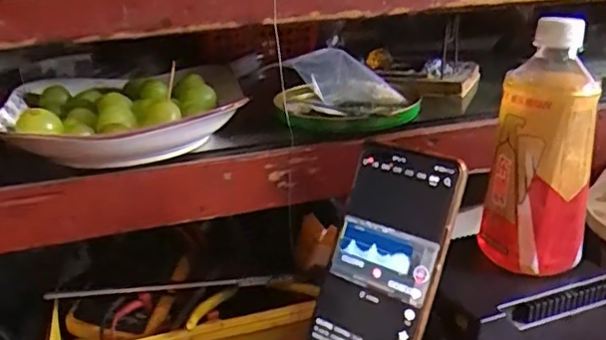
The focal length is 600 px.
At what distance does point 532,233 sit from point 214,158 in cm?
24.3

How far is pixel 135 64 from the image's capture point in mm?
609

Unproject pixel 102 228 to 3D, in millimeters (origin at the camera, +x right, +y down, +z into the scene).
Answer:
(-148, 43, 444)

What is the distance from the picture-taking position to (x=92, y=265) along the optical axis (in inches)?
24.06

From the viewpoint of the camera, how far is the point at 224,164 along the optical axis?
1.508 ft

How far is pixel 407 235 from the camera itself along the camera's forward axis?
37.5 cm

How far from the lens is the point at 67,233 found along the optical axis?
0.439 meters

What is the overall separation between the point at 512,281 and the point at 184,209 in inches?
9.97

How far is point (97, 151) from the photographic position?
405 mm

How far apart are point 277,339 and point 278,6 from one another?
29.1cm

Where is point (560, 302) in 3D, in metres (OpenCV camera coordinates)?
(0.185, 0.095, 0.427)

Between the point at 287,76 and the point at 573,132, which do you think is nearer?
the point at 573,132

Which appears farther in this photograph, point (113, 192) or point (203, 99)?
point (203, 99)

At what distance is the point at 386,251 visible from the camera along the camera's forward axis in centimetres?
38.2

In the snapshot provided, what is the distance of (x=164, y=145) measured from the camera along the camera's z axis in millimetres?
423

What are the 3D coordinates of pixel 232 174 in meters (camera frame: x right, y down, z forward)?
(-0.055, 0.004, 0.466)

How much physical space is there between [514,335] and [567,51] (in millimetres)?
202

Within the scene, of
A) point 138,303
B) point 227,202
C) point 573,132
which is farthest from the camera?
point 138,303

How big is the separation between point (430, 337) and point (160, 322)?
270mm

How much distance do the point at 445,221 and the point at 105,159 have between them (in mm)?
233

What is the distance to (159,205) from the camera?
453 millimetres

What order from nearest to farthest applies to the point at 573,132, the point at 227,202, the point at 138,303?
the point at 573,132, the point at 227,202, the point at 138,303

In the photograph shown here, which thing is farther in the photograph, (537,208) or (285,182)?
(285,182)
